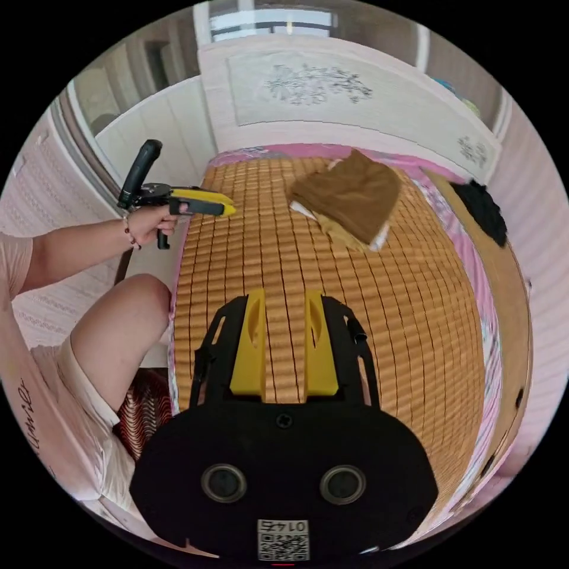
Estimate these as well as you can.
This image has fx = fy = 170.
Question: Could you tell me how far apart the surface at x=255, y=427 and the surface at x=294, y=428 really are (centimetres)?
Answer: roughly 1.2 cm

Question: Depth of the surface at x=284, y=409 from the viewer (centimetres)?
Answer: Around 4.6 cm.

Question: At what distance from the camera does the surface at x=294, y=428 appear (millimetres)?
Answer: It's about 40 mm away.

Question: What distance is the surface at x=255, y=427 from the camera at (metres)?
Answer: Its depth is about 0.040 m.

